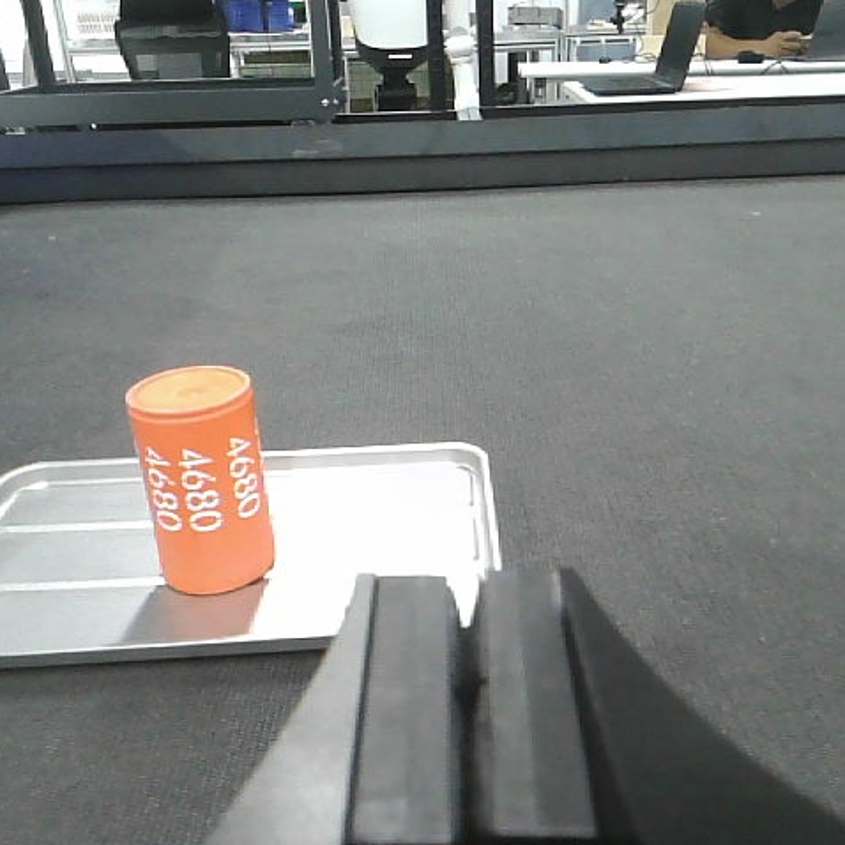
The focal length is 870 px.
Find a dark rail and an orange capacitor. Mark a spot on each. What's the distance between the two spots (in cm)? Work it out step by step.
Dark rail: pixel (421, 165), depth ≈ 101.8 cm
Orange capacitor: pixel (202, 479), depth ≈ 32.5 cm
Offset across the image ≈ 30.0 cm
Depth offset = 101.8 − 32.5 = 69.3 cm
Distance = √(offset across the image² + depth offset²) = √(30.0² + 69.3²) = 75.5 cm
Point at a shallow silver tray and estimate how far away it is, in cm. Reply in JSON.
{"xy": [32, 561], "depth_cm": 37.2}
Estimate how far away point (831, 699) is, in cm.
28.8
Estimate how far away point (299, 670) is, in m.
0.306
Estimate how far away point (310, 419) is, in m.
0.494
